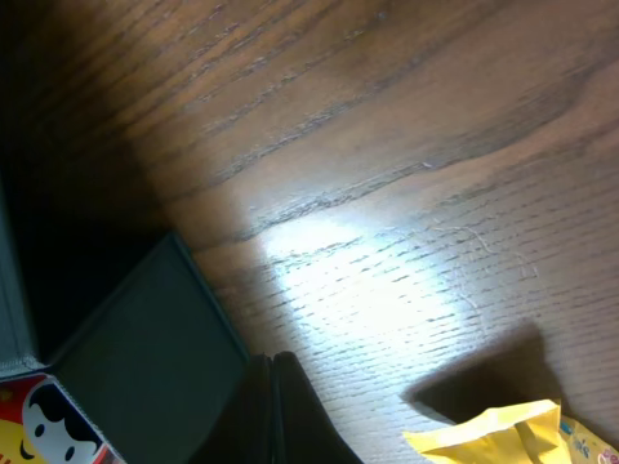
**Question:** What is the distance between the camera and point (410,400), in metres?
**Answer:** 0.202 m

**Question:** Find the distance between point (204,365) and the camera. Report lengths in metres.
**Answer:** 0.153 m

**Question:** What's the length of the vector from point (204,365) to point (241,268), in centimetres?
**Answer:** 4.4 cm

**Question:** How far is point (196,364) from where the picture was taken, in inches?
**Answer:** 5.8 in

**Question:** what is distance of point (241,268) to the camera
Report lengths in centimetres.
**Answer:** 17.9 cm

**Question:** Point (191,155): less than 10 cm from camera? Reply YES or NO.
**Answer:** NO

